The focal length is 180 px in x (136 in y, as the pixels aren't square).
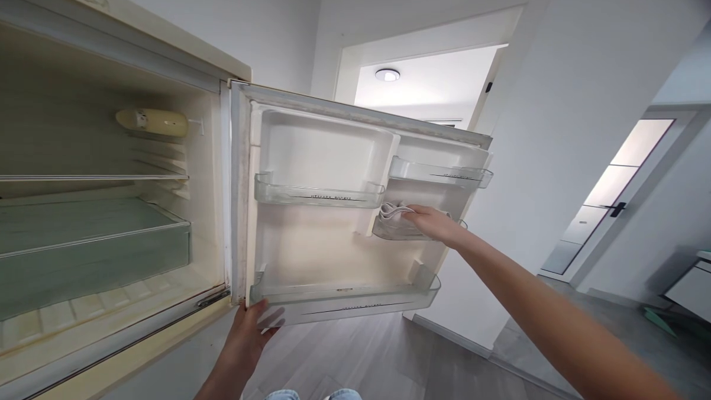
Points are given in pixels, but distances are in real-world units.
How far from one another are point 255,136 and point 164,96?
1.016 ft

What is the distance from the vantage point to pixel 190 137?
0.35 m

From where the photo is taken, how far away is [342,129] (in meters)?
0.32

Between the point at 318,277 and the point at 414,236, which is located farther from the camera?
the point at 318,277

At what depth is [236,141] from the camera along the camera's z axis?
0.911ft

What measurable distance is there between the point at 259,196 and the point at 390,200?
255 millimetres

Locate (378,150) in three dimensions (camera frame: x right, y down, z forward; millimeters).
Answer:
(44, -127, 352)

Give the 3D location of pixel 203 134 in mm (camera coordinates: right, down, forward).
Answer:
(-275, -159, 322)

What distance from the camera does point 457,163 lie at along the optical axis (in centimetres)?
41.4

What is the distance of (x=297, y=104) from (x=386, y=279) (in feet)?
1.84

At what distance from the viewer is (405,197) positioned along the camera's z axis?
40.4 centimetres

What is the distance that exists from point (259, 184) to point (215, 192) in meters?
0.18

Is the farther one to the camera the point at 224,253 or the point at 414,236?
the point at 224,253

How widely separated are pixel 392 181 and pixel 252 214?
276 mm

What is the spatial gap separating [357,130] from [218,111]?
241 millimetres

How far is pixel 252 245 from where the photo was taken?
303mm

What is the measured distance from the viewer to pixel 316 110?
11.27 inches

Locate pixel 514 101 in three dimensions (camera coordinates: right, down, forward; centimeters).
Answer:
(60.3, -49.4, 70.9)

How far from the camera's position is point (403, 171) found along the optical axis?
30.2cm

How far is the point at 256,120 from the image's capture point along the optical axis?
0.752ft
